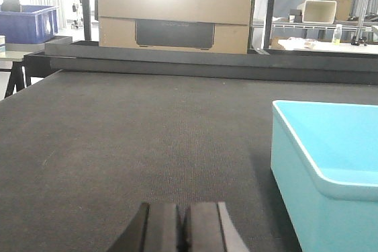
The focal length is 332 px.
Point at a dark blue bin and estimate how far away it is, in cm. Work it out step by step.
Pixel: (19, 20)
Opposite edges: (15, 11), (15, 43)
Apparent size = 43 − 11 = 32 px
Real size ≈ 13.7 cm
Depth = focal length × real size / apparent size = 332 × 13.7 / 32 = 142.1 cm
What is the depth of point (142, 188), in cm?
41.8
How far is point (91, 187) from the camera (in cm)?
41.7
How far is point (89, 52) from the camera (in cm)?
99.4
